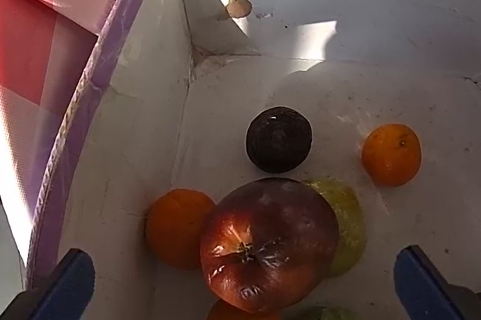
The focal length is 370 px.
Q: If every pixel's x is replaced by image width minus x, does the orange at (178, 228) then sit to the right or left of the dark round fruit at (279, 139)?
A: right
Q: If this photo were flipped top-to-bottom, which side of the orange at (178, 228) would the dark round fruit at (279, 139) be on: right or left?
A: right
